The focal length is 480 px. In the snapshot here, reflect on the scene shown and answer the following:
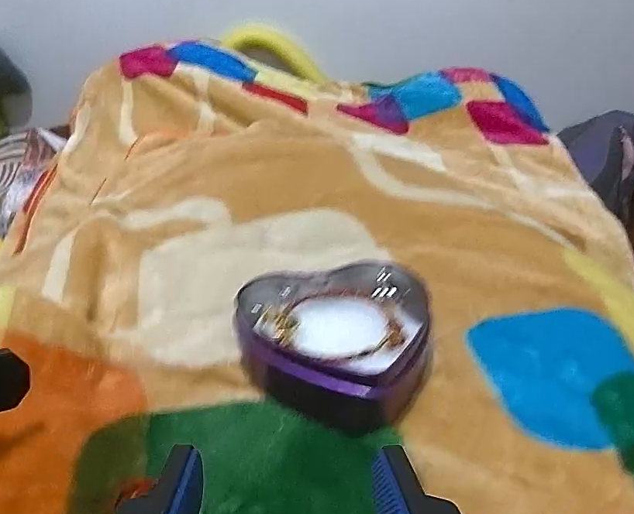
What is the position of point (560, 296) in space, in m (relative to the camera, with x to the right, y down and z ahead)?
(0.153, 0.019, 0.273)

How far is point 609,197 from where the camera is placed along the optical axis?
47.39 inches

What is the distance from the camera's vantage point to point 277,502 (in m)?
0.174

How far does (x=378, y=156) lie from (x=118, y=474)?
32.9 centimetres

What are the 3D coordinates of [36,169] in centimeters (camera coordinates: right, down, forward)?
(-49.2, -17.6, 74.7)

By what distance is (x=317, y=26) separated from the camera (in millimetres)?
1369

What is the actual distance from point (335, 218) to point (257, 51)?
1.237 metres

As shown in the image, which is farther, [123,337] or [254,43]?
[254,43]

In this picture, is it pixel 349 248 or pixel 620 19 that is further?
pixel 620 19

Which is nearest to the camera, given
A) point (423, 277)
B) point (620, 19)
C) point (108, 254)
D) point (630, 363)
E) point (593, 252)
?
point (630, 363)

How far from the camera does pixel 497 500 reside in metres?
0.161

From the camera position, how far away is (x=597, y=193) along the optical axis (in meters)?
1.209

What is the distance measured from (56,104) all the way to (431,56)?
52.36 inches

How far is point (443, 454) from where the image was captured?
0.181 metres

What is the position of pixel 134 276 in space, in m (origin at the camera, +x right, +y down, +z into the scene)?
(-0.123, 0.011, 0.307)

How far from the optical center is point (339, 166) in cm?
39.4

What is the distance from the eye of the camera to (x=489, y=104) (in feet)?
2.285

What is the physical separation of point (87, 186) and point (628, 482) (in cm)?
61.8

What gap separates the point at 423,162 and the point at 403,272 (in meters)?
0.395

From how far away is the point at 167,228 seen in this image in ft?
1.173

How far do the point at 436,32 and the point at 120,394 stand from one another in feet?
4.704

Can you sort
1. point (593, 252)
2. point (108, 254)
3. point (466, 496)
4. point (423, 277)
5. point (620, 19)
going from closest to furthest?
point (466, 496) → point (423, 277) → point (108, 254) → point (593, 252) → point (620, 19)
